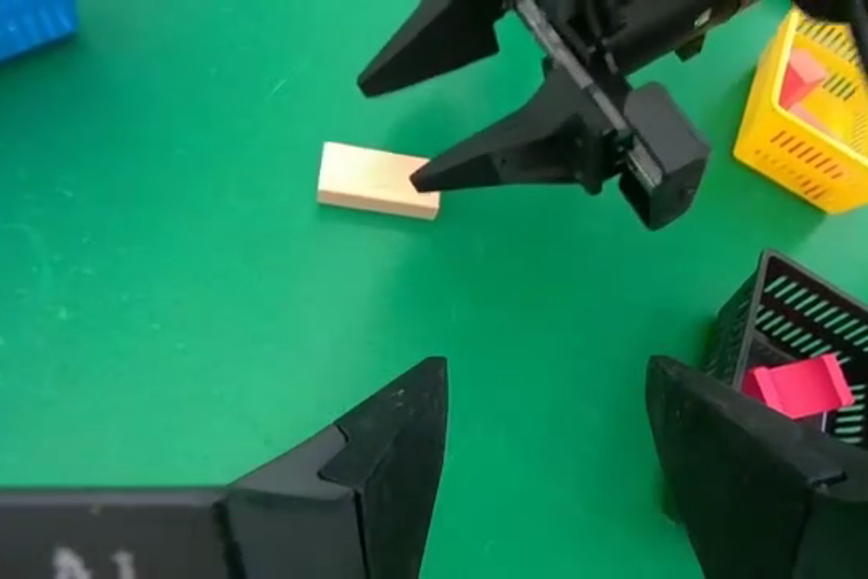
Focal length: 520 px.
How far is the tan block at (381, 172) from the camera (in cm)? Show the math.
True size ≈ 3.2 cm
Endpoints: (375, 212), (385, 151)
Apparent size = sqrt((385 - 375)^2 + (212 - 151)^2) = 62 px
Distance = focal length * true size / apparent size = 520 * 3.2 / 62 = 26.8 cm
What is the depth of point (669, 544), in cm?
25.2
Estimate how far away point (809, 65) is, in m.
0.394
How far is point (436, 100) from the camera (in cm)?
31.1
